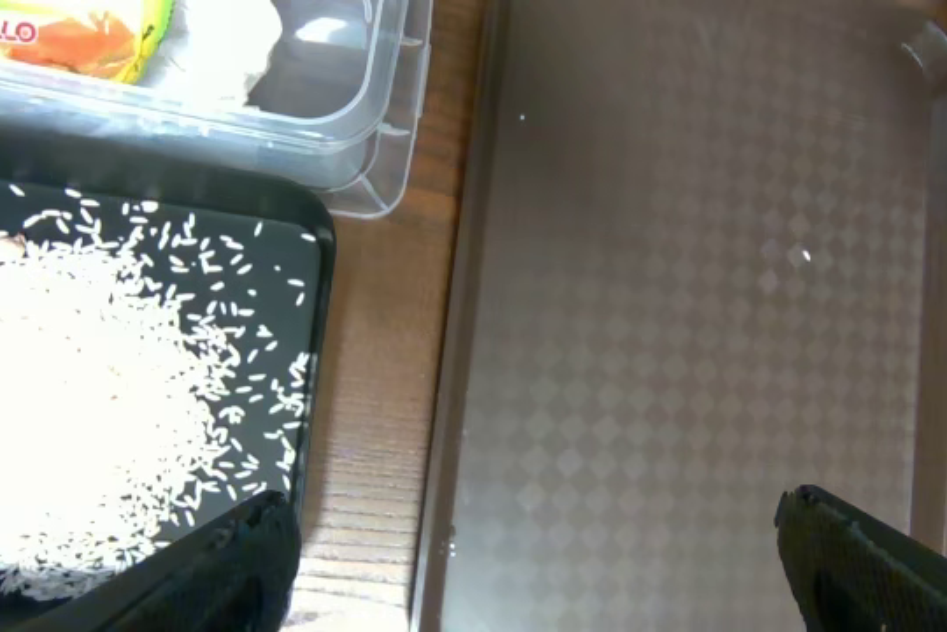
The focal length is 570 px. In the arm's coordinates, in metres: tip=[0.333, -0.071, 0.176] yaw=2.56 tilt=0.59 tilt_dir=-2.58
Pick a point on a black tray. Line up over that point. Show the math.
Black tray: at (118, 176)
Where the gripper would land: (428, 416)
Offset right in the image ~ -0.131 m
Offset up in the image ~ 0.103 m
Image right, in the arm's axes = (cos(yaw), sin(yaw)) = (cos(2.56), sin(2.56)) = (-0.836, 0.549)
Image up, in the arm's axes = (-sin(yaw), cos(yaw)) = (-0.549, -0.836)
Move = offset right * image right + offset up * image up = -0.131 * (-0.836, 0.549) + 0.103 * (-0.549, -0.836) = (0.053, -0.158) m
Target = tip + move = (0.333, -0.071) + (0.053, -0.158) = (0.386, -0.229) m
Length of the move = sqrt(0.053**2 + (-0.158)**2) = 0.167 m
Lined up before the move (within 0.02 m)? 0.167 >= 0.02, so no
